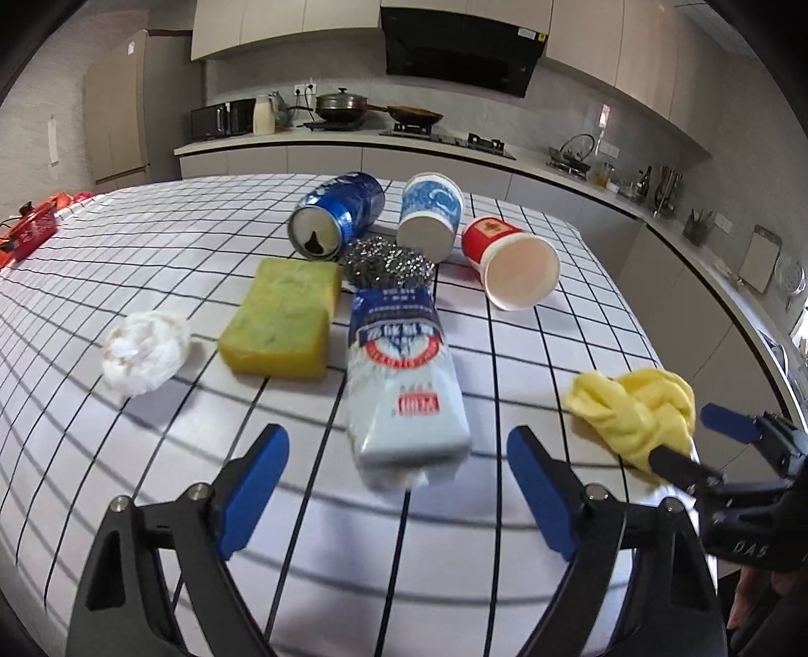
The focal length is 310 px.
<question>If the white packet at (408, 425) were pushed directly away from the yellow-green sponge, would it move to the right or left in the image?</question>
<answer>right</answer>
<question>To set a block down between the yellow-green sponge and the white packet at (408, 425) in the image, which side of the white packet at (408, 425) should it go on, right or left?</question>
<answer>left</answer>
